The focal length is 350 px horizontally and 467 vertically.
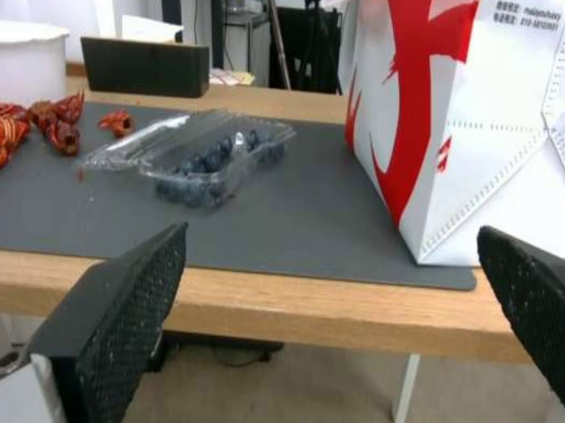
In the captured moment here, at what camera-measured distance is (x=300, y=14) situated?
263.1cm

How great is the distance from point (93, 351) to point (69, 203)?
336 millimetres

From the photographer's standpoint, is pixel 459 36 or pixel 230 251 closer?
pixel 459 36

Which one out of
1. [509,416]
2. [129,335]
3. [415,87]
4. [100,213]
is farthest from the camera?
[509,416]

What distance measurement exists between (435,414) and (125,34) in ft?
4.00

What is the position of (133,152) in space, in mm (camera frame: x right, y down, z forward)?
(-169, -50, 408)

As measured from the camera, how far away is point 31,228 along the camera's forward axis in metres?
0.32

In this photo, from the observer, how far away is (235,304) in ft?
0.83

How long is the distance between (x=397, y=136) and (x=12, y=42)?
20.40 inches

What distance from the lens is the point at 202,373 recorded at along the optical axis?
4.018 ft

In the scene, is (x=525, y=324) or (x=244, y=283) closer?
(x=525, y=324)

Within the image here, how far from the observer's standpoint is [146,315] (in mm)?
93

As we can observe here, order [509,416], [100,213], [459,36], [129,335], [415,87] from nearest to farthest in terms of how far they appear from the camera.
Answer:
[129,335]
[459,36]
[415,87]
[100,213]
[509,416]

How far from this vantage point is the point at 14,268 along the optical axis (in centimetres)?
27.8

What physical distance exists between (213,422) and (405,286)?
38.32 inches

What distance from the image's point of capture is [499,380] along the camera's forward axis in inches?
49.89

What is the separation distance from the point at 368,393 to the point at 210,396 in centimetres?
53.6

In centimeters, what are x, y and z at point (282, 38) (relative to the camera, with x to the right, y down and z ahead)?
(0.3, -101.2, 274.8)

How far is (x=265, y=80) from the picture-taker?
9.032ft

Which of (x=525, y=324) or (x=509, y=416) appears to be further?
(x=509, y=416)

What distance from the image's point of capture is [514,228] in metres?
0.29

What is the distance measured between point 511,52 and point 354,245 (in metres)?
0.17

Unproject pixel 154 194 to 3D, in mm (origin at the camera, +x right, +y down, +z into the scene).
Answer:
(-136, -13, 383)
